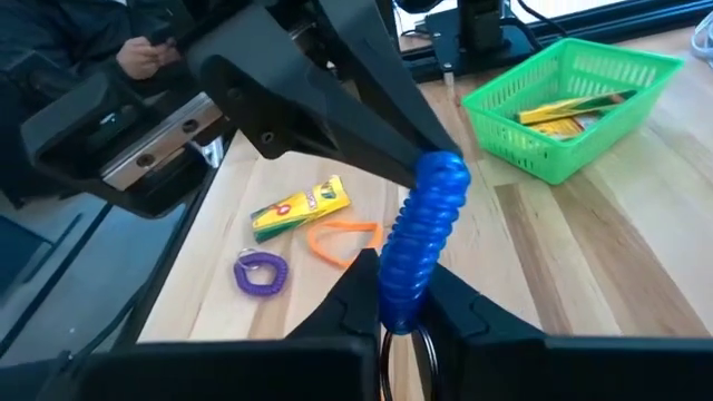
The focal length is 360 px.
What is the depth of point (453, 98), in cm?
44.9
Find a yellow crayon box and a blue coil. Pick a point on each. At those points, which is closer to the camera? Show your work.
Yellow crayon box: at (320, 201), depth ≈ 34.6 cm
Blue coil: at (414, 245), depth ≈ 7.6 cm
Compare the depths: 7.6 < 34.6
Answer: blue coil
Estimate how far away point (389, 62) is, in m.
0.113
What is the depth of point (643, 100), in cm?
29.8
